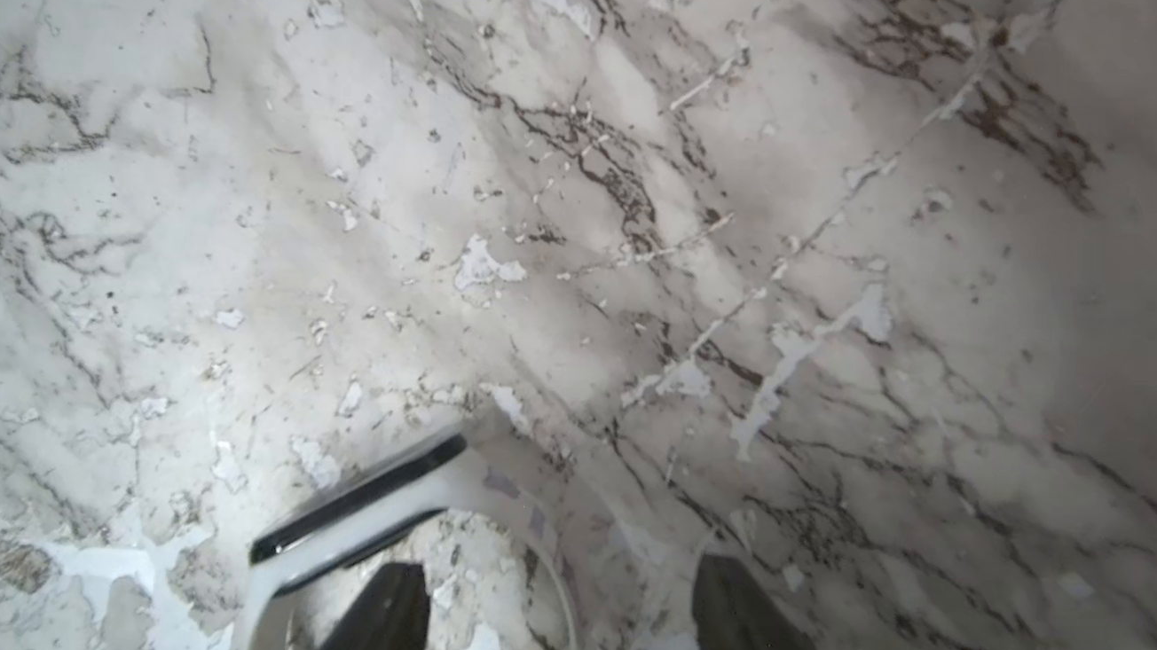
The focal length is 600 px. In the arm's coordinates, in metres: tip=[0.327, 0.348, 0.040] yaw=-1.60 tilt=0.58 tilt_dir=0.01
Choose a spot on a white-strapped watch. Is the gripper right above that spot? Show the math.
White-strapped watch: at (349, 530)
Going straight down, the gripper lands at: (547, 543)
Offset right in the image: about -0.039 m
Offset up in the image: about 0.003 m
Image right, in the arm's axes = (cos(yaw), sin(yaw)) = (cos(-1.60), sin(-1.60)) = (-0.029, -1.000)
Image up, in the arm's axes = (-sin(yaw), cos(yaw)) = (1.000, -0.029)
Move = offset right * image right + offset up * image up = -0.039 * (-0.029, -1.000) + 0.003 * (1.000, -0.029) = (0.004, 0.039) m
Goal = tip + move = (0.327, 0.348) + (0.004, 0.039) = (0.331, 0.387) m
Length of the move = sqrt(0.004^2 + 0.039^2) = 0.039 m
Lined up (within 0.02 m)? 0.039 >= 0.02, so no
